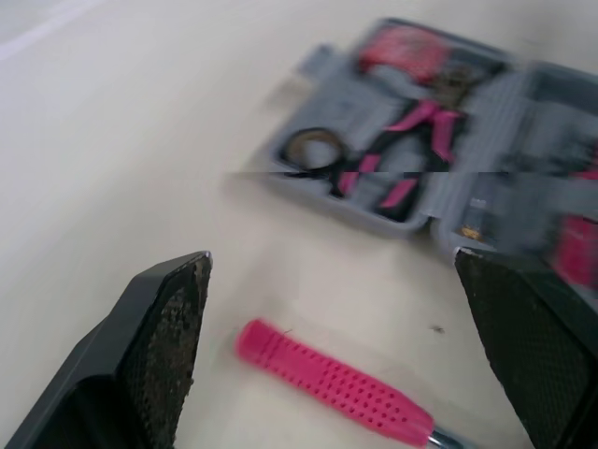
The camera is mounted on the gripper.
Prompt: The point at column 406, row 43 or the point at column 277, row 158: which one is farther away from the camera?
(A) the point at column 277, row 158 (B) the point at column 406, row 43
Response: B

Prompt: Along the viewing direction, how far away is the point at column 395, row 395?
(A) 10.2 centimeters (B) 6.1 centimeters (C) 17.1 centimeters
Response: C

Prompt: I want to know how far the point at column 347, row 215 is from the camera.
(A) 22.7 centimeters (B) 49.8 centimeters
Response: A

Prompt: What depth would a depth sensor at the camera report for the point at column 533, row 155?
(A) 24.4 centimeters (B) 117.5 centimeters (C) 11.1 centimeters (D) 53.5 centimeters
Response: A

